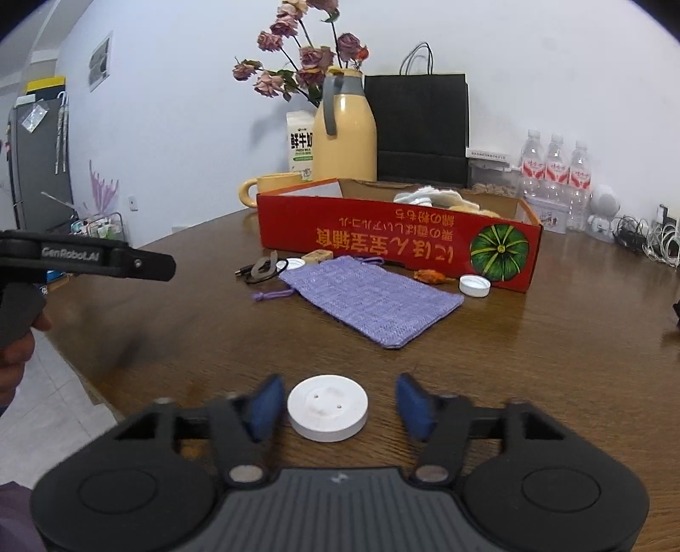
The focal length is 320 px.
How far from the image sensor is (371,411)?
0.159m

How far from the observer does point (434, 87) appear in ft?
1.833

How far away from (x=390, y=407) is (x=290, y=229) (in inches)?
10.57

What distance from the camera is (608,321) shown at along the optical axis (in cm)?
22.7

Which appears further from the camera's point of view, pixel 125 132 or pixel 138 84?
pixel 125 132

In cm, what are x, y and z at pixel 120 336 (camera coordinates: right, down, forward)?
(-18.8, 2.6, 22.1)

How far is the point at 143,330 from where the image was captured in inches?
9.02

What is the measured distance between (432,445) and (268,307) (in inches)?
8.40

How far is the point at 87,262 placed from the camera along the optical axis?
0.400ft

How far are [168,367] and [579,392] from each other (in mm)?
273

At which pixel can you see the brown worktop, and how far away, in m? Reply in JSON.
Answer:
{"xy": [552, 339], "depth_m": 0.208}

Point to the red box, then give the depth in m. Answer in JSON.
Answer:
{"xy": [395, 237], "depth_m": 0.316}

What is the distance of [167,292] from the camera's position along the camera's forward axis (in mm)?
294

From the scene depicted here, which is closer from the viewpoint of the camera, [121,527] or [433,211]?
[121,527]

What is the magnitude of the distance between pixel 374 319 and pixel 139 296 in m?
0.247

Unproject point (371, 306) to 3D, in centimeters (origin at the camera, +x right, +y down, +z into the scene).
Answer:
(2.4, 0.0, 25.1)

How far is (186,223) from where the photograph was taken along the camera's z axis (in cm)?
124.8

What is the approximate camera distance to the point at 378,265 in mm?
339

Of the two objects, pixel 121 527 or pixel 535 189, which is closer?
pixel 121 527
